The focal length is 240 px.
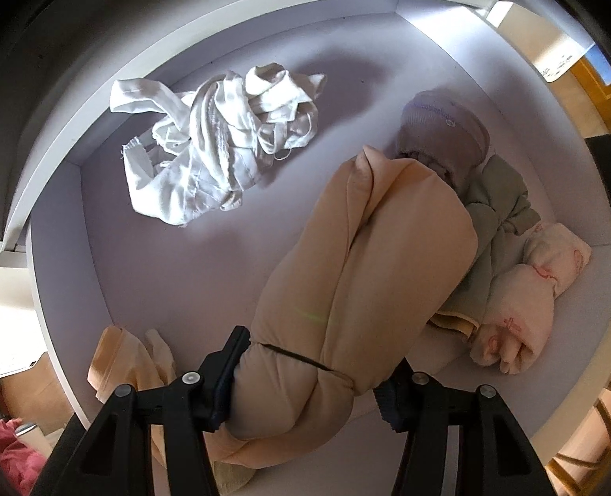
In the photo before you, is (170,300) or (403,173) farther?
(170,300)

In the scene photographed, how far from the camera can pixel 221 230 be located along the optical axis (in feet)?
0.65

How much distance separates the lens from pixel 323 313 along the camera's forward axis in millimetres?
75

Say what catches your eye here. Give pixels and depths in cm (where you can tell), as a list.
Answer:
- loose tan cloth (121, 358)
- crumpled white cloth (212, 149)
- peach fabric roll (366, 275): 7.5 cm
- pale pink printed roll (531, 291)
- pale lilac drawer (212, 268): 19.6 cm

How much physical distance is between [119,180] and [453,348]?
389 millimetres

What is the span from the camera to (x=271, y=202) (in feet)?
0.65

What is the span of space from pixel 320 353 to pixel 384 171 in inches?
2.58

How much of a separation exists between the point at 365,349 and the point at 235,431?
0.06m

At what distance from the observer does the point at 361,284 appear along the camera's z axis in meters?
0.07

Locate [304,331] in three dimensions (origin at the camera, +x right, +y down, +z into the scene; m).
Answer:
(0.000, 0.027, 0.074)

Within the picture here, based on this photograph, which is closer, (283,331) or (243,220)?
(283,331)

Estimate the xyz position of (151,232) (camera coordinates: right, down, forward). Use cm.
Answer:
(-15.1, -1.7, 20.5)

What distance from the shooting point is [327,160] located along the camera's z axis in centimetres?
19.9

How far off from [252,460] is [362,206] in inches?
4.28

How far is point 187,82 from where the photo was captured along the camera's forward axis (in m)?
0.23

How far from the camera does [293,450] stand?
6.9 centimetres

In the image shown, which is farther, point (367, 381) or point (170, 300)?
point (170, 300)

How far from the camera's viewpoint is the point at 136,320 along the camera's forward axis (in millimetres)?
196
